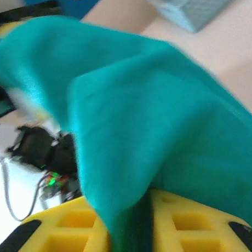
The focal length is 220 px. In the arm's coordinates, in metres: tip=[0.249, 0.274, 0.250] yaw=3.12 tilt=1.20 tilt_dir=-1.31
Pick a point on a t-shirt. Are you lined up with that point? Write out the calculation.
T-shirt: pixel (175, 109)
Going straight down, the gripper lands at: (249, 249)
Error right in the picture ≈ 0.030 m (measured parallel to the ground, though from here the point appears left of the landing spot)
Error up in the picture ≈ 0.026 m
Picture right, in the arm's axes = (cos(yaw), sin(yaw)) = (cos(3.12), sin(3.12)) = (-1.000, 0.022)
Picture up, in the arm's axes = (-sin(yaw), cos(yaw)) = (-0.022, -1.000)
Move = error right · picture right + error up · picture up = 0.030 · (-1.000, 0.022) + 0.026 · (-0.022, -1.000) = (-0.031, -0.025) m
Goal = tip + move = (0.249, 0.274) + (-0.031, -0.025) = (0.218, 0.249) m
Distance to move = √((-0.031)² + (-0.025)²) = 0.040 m
Lined up (within 0.02 m)? 0.040 ≥ 0.02, so no
